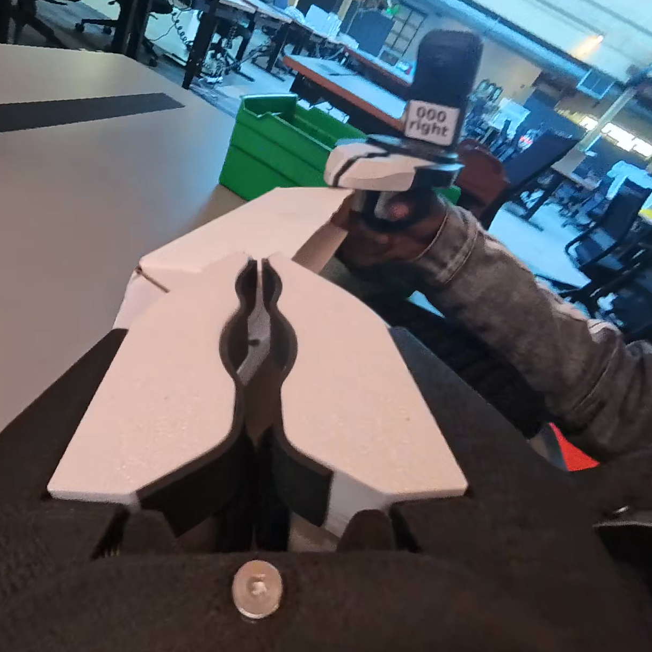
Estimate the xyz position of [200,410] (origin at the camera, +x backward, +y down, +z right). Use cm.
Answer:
(-7.5, 1.5, -2.3)

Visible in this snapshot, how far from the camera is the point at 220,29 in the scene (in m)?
3.867

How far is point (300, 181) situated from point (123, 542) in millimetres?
456

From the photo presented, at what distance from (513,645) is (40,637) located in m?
0.049

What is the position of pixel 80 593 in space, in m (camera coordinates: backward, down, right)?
(-0.048, 0.030, -0.028)

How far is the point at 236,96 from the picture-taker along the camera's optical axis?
3979mm

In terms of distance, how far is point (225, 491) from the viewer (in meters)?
0.073

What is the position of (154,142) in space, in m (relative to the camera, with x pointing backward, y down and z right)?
(-0.490, -0.228, -0.216)

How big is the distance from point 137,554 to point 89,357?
4.3cm

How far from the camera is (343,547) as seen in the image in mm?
60

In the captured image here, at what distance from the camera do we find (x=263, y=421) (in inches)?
10.45

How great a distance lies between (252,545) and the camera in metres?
0.208

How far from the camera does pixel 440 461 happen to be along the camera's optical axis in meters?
0.073

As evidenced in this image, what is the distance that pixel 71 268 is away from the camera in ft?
0.882

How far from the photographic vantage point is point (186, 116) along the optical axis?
623 mm
